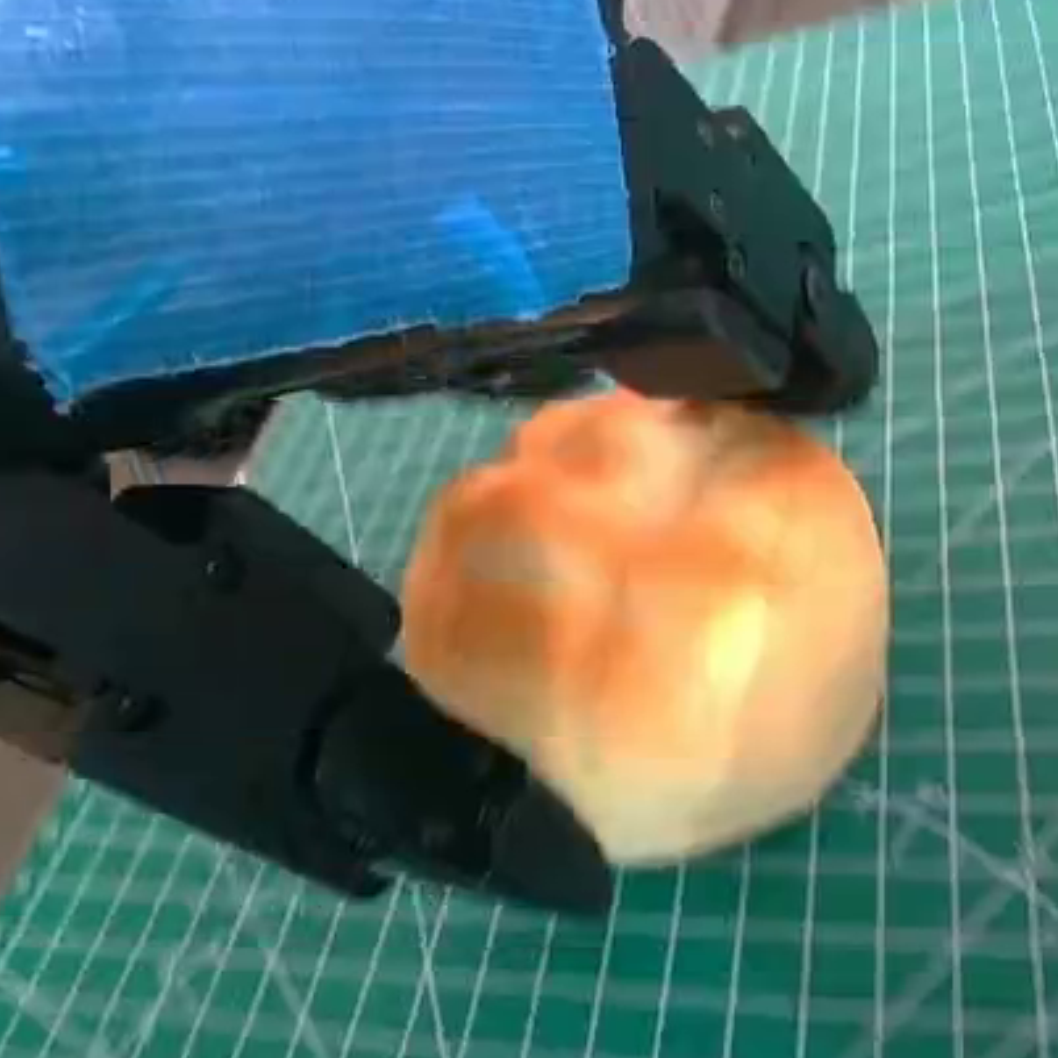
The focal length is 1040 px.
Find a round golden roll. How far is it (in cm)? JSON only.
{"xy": [648, 601], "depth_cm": 12.6}
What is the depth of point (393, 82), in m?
0.065
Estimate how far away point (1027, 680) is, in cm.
15.5
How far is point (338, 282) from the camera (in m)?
0.064
